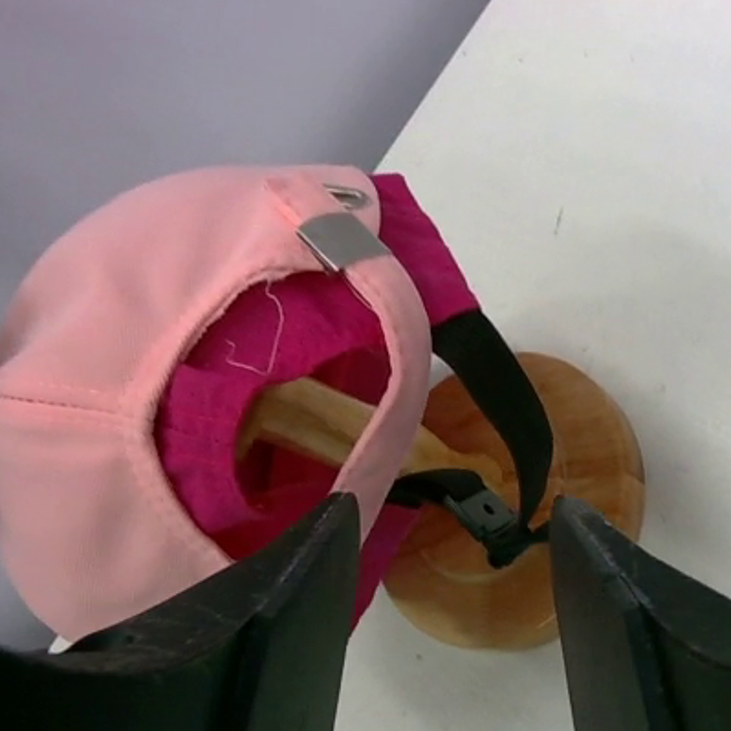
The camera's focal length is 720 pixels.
Seen from the wrist camera, the wooden stand at <468, 603> is offset from the fingertips by 1.0 centimetres to the right.
The side-to-side move that centers the gripper on the black strap at <468, 341> is 0.7 centimetres to the right.
The distance from the camera to the black strap at <468, 341> comes out to 20.2 centimetres.
Relative to the camera, the wooden stand at <468, 603> sits at a depth of 34.7 centimetres.
